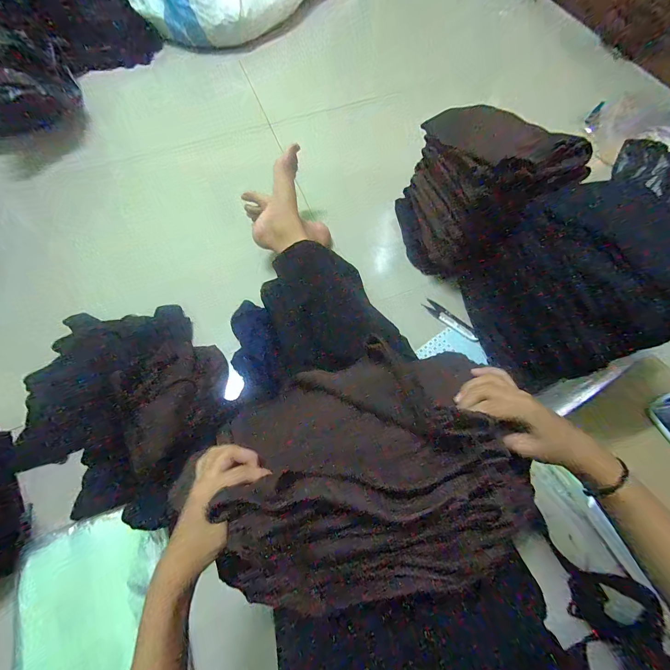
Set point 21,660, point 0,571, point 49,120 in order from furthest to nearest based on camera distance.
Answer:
point 49,120
point 0,571
point 21,660

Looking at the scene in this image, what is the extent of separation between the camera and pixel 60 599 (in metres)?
0.434

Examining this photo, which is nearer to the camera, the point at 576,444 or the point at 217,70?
the point at 576,444

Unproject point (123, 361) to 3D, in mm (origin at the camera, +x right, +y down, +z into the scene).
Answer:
(-359, 46, 552)

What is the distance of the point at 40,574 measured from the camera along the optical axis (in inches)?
17.38

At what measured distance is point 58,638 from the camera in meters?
0.422

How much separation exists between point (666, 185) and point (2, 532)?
4.697 ft

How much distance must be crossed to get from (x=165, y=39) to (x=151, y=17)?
0.178 feet

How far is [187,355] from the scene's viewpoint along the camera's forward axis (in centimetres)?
58.4

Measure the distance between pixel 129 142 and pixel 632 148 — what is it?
1269 mm

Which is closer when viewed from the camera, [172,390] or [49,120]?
[172,390]

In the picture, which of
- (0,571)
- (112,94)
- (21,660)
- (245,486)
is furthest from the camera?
(112,94)

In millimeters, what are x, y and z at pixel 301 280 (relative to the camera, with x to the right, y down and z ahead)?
(-61, -100, 590)

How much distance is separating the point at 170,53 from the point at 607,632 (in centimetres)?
165.1

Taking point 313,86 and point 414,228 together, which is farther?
point 313,86

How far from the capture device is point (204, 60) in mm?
1025

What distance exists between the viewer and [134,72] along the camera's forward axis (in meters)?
0.962

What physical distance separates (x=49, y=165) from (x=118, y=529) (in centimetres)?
93.7

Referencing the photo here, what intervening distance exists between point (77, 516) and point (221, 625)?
26.4 centimetres

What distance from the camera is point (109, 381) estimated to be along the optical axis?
530mm

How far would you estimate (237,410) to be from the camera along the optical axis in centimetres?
53.7

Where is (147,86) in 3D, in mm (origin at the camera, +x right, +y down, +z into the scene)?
(-559, -740, 969)

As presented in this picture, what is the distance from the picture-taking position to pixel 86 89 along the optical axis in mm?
907
